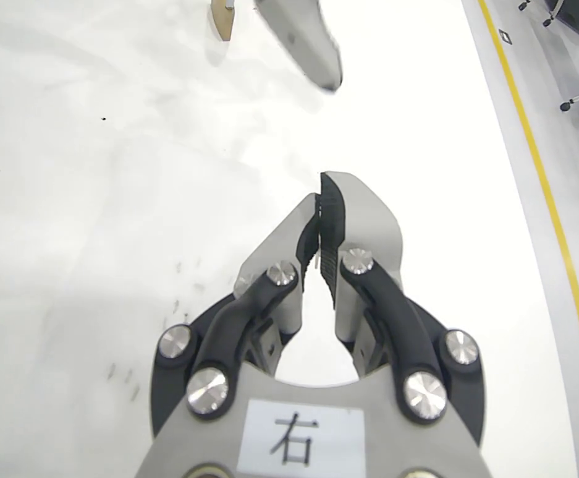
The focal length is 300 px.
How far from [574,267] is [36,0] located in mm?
2322

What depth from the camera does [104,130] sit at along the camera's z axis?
0.678 feet

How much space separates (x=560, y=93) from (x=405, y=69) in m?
2.78

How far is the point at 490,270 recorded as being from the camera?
30.2 centimetres

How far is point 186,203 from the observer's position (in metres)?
0.21

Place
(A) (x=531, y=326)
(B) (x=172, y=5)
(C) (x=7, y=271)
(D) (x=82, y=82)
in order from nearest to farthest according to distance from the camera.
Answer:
(C) (x=7, y=271), (D) (x=82, y=82), (B) (x=172, y=5), (A) (x=531, y=326)

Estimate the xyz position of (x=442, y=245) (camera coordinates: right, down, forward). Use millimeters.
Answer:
(155, 6, 287)

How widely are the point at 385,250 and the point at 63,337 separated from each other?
19.3cm

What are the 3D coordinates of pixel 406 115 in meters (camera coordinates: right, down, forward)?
(0.134, -0.137, 0.305)

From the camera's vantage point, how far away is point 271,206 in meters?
0.23

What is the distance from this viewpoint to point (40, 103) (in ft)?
0.64

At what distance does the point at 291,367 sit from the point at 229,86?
0.23 metres

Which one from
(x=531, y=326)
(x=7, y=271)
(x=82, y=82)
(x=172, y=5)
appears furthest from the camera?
(x=531, y=326)

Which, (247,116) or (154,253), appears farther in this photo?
(247,116)

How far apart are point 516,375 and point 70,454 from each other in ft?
1.20

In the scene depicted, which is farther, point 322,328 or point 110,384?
point 322,328

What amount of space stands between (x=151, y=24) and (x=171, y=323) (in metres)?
0.25

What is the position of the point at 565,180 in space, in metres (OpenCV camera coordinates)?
(1.816, -0.361, 1.715)

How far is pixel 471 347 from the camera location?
0.240ft

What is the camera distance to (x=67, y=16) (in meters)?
0.21

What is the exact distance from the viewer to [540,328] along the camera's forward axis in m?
0.31

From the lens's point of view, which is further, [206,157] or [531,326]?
[531,326]

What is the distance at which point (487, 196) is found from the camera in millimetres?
324
